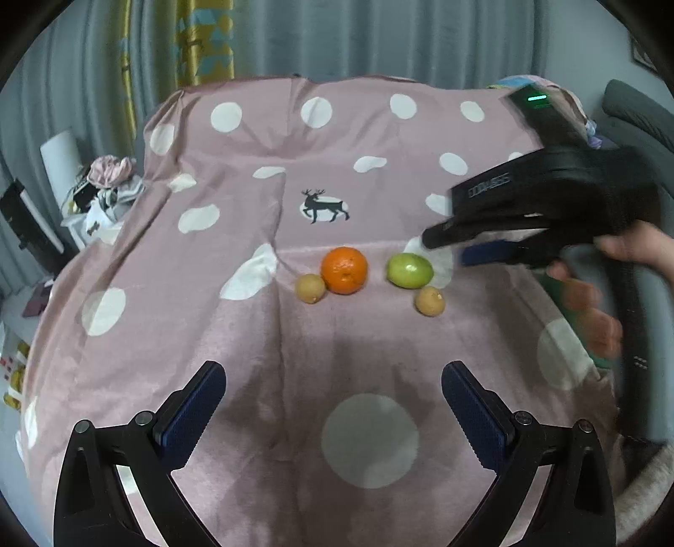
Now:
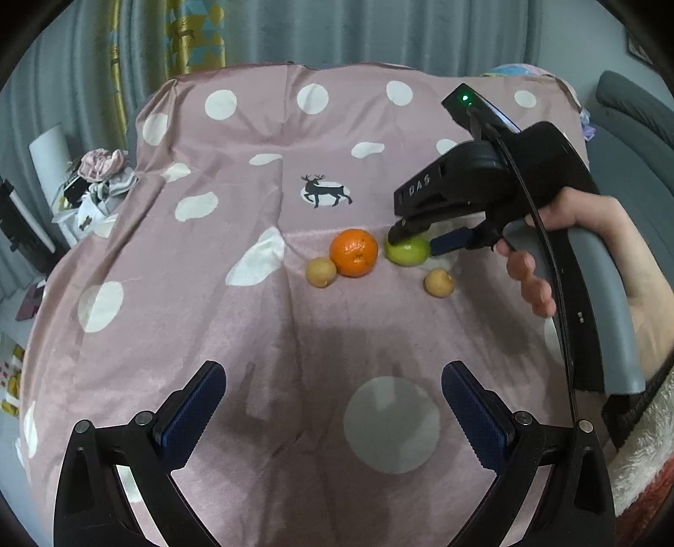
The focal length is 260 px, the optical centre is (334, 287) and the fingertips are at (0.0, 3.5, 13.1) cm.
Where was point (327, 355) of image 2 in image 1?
[312, 369]
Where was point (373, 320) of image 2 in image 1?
[359, 336]
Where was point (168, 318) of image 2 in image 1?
[165, 326]
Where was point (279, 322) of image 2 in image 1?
[265, 336]
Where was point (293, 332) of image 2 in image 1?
[278, 346]
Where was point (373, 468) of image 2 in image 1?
[347, 482]
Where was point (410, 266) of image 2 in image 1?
[400, 285]
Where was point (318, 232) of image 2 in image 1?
[310, 249]
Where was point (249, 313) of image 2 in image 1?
[238, 326]
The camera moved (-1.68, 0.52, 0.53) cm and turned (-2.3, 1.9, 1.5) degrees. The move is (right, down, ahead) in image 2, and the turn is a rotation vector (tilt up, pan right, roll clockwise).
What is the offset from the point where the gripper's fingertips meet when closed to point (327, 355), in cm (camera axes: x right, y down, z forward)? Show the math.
In image 1: (312, 369)
Lens distortion: too large to triangulate
Depth ≈ 18.6 cm
Right of the camera = (x - centre x) * depth / focal length = (327 - 334) * 18.6 / 260 = -0.5 cm
Down from the camera = (y - centre y) * depth / focal length = (355 - 287) * 18.6 / 260 = 4.9 cm
From the fingertips = (right, down, depth) - fingertips = (-0.5, 4.9, 18.6) - (0.0, 3.5, 13.1) = (-0.5, 1.4, 5.5) cm
Would the fingertips close on that exact spot? no
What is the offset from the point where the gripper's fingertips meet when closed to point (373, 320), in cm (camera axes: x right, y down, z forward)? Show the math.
In image 1: (359, 336)
Lens distortion: small
Without the rotation = (359, 336) rotated by (2.3, -1.9, -1.5) degrees = (351, 325)
Disparity in x = 351 - 373 = -22 px
Pixels from centre = 351 - 334 = 17 px
Depth = (focal length * move right - pixels from centre * move ahead) / disparity = (260 * (-1.68) - 17 * 0.53) / (-22) = (-436.8 - 9.01) / (-22) = -445.81 / (-22) = 20.3 cm
Right of the camera = (x - centre x) * depth / focal length = (373 - 334) * 20.3 / 260 = 3.0 cm
Down from the camera = (y - centre y) * depth / focal length = (320 - 287) * 20.3 / 260 = 2.6 cm
From the fingertips = (right, down, depth) - fingertips = (3.0, 2.6, 20.3) - (0.0, 3.5, 13.1) = (3.0, -0.9, 7.2) cm
Would the fingertips close on that exact spot? no
